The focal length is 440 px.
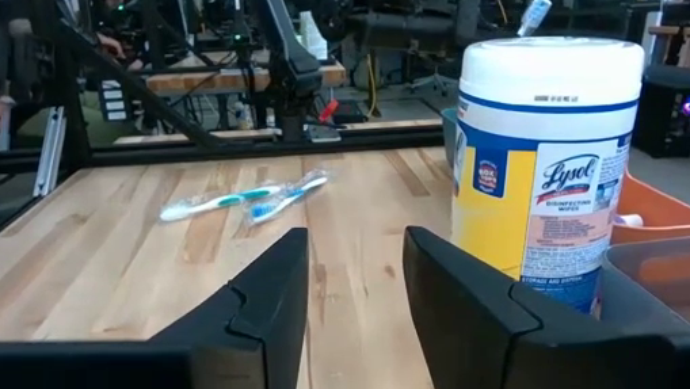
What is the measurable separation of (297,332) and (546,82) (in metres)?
0.15

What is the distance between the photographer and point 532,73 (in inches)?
7.28

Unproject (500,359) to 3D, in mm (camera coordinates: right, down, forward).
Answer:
(22, 23, 63)

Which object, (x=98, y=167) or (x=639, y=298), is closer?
(x=639, y=298)

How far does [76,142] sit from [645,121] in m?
3.37

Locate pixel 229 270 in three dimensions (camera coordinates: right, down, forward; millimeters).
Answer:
(-114, 75, 433)

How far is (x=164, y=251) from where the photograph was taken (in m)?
0.47

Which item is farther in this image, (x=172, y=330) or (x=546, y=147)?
(x=546, y=147)

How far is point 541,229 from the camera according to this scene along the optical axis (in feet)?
0.71

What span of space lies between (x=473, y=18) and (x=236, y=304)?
0.54 metres

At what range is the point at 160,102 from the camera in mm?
723

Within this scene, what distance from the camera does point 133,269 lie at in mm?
438

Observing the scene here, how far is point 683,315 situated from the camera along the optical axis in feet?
1.17

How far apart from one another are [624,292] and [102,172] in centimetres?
72.2

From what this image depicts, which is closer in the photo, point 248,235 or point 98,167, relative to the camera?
point 248,235

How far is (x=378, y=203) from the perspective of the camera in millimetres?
566

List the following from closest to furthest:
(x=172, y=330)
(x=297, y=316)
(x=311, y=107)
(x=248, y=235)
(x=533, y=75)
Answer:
(x=172, y=330)
(x=297, y=316)
(x=533, y=75)
(x=248, y=235)
(x=311, y=107)

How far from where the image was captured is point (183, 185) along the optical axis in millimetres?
650

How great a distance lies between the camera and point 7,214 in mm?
570

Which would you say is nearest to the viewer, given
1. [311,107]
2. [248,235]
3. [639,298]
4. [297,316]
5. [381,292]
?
[297,316]

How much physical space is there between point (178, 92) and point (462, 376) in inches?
79.19

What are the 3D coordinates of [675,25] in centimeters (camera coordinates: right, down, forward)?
(241.9, -124.2, 327.5)

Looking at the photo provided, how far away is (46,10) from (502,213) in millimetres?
712
